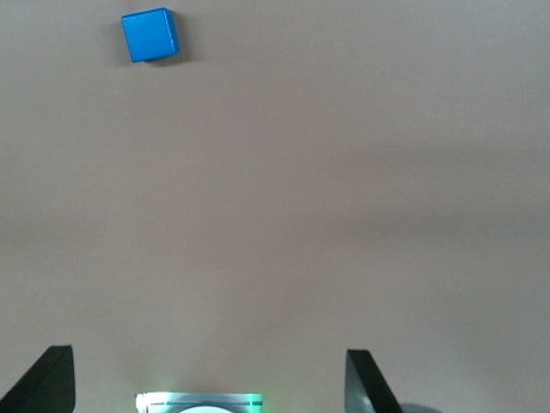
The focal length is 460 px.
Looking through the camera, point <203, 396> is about 72.9 centimetres away.
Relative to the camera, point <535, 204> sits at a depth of 64.4 centimetres.
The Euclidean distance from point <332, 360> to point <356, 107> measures 38.1 centimetres.
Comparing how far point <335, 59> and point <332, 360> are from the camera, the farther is point <332, 360>.
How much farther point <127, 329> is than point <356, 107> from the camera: 8.9 centimetres.
